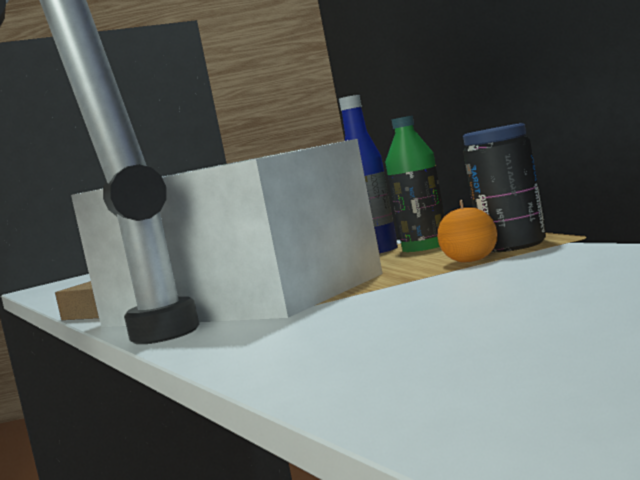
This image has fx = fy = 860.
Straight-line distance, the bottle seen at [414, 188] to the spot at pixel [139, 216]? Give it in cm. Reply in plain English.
Straight line: 42.9 centimetres.
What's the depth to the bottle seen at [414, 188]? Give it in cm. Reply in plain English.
It's about 119.0 centimetres away.
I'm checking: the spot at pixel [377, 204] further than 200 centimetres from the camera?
no
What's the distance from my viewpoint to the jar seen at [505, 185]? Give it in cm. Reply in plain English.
Approximately 103.8 centimetres.
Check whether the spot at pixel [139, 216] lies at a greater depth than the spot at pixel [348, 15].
no
